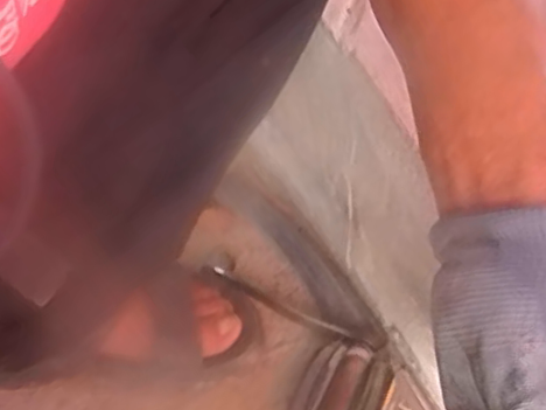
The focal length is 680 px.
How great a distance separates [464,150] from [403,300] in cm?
31.2

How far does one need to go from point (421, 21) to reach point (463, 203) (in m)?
0.09

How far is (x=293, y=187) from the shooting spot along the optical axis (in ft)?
2.40

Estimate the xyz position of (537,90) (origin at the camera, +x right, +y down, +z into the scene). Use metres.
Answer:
(0.097, -0.042, 0.260)

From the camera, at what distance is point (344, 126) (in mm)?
554

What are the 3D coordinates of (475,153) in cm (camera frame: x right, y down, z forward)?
(7.6, -1.9, 26.2)

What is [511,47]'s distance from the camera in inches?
10.49

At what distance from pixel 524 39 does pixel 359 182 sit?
29.9 centimetres

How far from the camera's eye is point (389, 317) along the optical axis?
607mm

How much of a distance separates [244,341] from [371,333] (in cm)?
11.2

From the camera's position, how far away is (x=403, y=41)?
0.31 metres

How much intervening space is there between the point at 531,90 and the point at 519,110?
0.034ft

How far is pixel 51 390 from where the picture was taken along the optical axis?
0.57m

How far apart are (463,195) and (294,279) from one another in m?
0.41

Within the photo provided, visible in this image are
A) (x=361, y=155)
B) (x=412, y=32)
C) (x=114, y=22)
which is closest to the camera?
(x=412, y=32)

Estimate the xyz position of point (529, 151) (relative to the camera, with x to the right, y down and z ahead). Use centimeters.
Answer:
(9.0, -1.9, 24.8)

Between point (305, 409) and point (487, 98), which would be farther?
point (305, 409)

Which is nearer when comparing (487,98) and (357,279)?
(487,98)

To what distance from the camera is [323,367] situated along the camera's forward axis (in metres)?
0.57

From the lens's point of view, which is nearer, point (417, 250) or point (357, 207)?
point (417, 250)

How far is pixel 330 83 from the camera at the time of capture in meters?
0.55

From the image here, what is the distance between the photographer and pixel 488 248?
9.49 inches

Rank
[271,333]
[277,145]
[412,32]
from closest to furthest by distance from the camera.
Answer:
[412,32] → [271,333] → [277,145]
